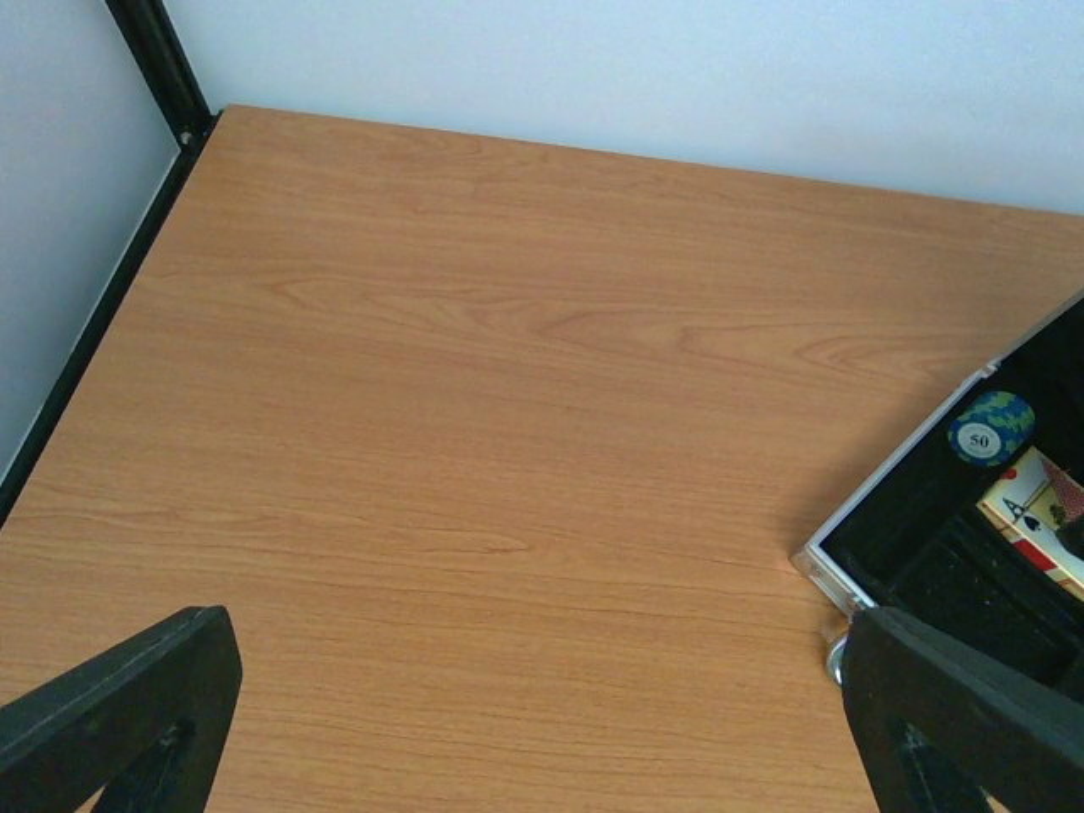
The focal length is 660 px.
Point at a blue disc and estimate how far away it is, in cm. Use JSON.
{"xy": [988, 432], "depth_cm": 44.2}
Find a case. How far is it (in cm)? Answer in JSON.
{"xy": [912, 542], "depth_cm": 41.8}
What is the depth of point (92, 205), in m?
0.527
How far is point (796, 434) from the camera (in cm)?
47.0
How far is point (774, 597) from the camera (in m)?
0.412
